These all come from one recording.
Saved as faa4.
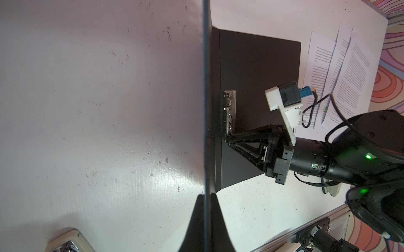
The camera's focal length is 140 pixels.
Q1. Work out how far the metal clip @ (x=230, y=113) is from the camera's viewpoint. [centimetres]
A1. 29.0cm.

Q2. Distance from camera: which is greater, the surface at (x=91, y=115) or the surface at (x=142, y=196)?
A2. The surface at (x=142, y=196).

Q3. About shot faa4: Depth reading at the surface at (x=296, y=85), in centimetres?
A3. 21.2cm.

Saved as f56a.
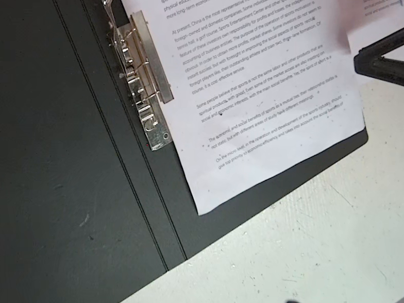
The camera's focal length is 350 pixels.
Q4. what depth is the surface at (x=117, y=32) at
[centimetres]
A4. 25.8cm.

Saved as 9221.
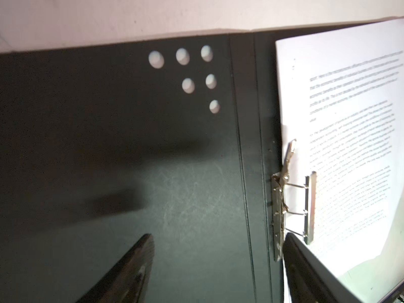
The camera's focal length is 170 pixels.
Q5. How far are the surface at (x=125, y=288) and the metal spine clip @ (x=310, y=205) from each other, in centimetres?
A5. 13.8cm.

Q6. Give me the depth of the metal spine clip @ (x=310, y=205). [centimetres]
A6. 13.6cm.

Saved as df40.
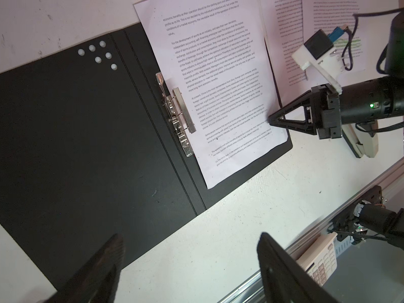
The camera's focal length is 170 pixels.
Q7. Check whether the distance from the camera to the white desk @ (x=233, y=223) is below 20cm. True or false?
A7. False.

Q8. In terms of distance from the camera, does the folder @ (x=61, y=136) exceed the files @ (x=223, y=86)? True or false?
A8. False.

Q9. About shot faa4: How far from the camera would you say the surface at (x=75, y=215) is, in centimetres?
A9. 21.3cm.

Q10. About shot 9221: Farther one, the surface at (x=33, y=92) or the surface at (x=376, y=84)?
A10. The surface at (x=376, y=84).

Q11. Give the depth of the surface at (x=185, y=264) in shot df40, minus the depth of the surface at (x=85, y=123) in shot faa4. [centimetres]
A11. 12.2cm.

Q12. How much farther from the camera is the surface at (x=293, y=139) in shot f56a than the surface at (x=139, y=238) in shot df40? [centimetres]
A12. 9.1cm.

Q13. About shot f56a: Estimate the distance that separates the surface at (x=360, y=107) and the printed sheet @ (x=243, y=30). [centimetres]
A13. 16.2cm.

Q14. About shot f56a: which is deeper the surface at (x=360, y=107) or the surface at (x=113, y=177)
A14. The surface at (x=360, y=107).

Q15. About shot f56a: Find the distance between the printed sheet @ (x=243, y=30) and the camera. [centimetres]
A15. 32.3cm.

